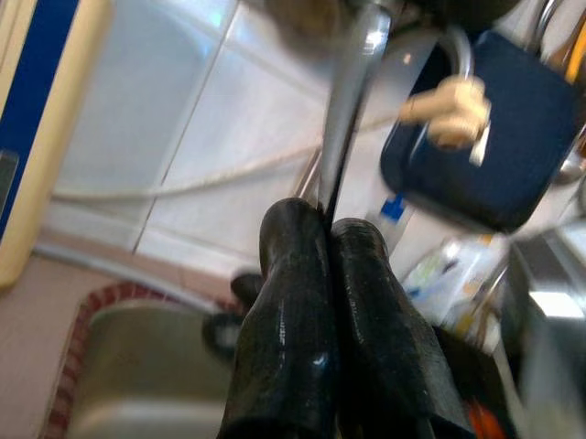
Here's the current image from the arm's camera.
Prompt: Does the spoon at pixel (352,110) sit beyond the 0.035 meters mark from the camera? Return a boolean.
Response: True

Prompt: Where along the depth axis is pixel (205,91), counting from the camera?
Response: Around 0.429 meters

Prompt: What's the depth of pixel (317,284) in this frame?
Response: Around 0.066 meters

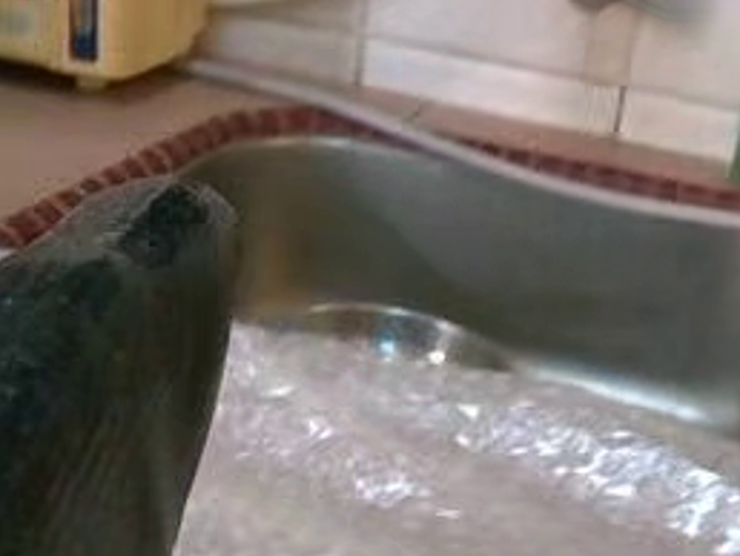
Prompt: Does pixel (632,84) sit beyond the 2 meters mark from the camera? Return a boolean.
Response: False

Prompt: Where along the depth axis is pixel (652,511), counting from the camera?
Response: Around 0.337 meters

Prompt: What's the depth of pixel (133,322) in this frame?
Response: Around 0.076 meters

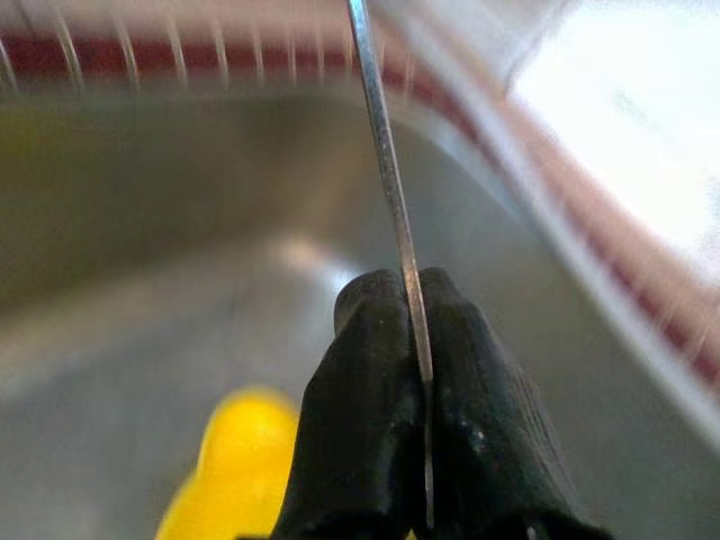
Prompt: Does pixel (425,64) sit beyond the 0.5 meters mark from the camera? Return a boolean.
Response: False

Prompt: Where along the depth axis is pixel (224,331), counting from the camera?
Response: Around 0.272 meters

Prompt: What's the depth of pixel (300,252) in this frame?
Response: Around 0.305 meters

